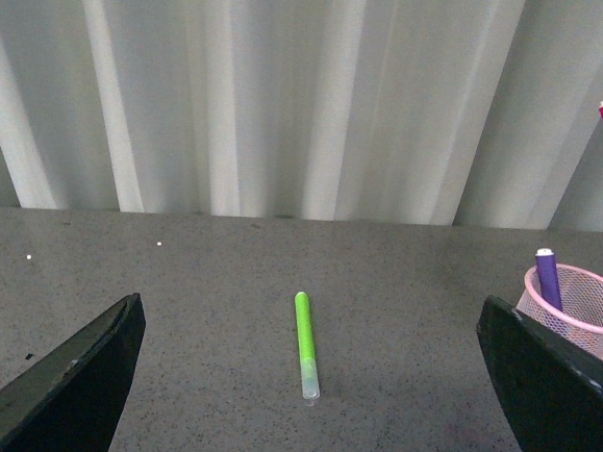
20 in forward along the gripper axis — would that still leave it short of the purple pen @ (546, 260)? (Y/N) N
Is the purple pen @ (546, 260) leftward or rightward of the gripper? Right
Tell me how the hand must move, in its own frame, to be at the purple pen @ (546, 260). Right: 10.2 in / down: 6.3 in / forward: 9.8 in
